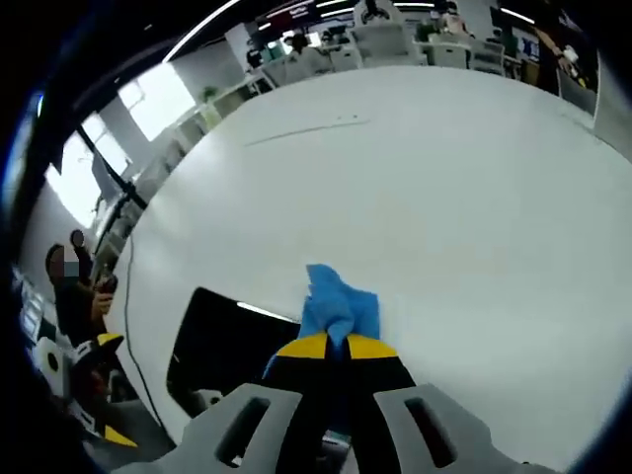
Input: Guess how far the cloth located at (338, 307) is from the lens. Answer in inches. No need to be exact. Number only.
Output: 4
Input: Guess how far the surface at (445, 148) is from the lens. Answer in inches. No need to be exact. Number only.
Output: 10
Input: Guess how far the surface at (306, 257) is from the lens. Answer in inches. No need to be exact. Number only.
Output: 8
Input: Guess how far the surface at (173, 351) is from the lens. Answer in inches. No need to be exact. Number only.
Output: 7
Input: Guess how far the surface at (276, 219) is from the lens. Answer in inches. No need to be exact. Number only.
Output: 10
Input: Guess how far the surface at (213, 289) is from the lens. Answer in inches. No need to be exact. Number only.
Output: 9
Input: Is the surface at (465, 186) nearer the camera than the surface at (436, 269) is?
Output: No
